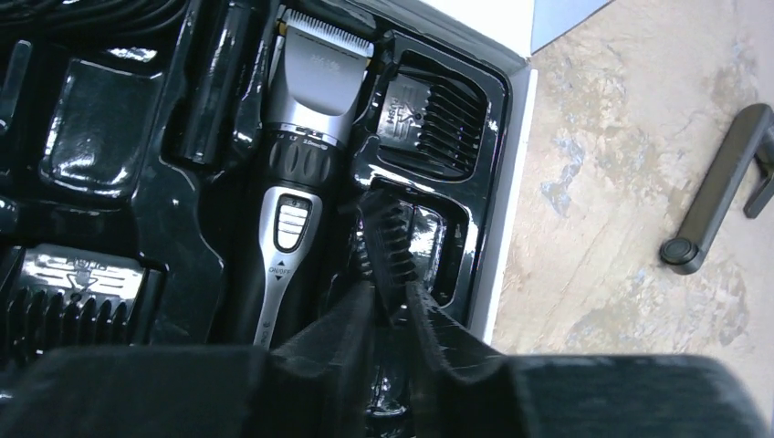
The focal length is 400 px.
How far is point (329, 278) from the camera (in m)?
0.17
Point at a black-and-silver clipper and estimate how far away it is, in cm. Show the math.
Pixel: (323, 55)
Edge pixels: (254, 174), (336, 190)
Size in the image = sqrt((336 - 254)^2 + (190 - 174)^2) = 84 px
True size: about 3.4 cm
Depth = focal length * true size / size in the image = 400 * 3.4 / 84 = 16.2 cm
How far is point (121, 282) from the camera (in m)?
0.14
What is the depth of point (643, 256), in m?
0.33
